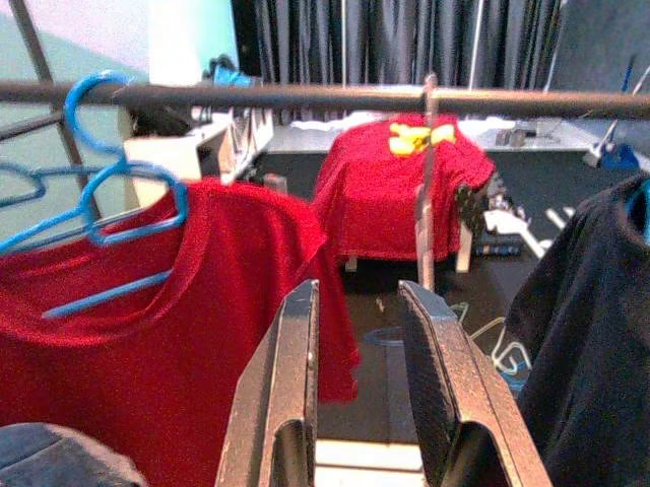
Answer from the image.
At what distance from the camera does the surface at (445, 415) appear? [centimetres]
roughly 7.1cm
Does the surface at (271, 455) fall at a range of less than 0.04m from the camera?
no
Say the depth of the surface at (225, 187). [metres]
roughly 0.333m
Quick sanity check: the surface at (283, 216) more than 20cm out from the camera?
yes
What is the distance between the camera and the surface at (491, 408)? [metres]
roughly 0.069m
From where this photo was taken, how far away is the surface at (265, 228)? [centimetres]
roughly 34.8cm
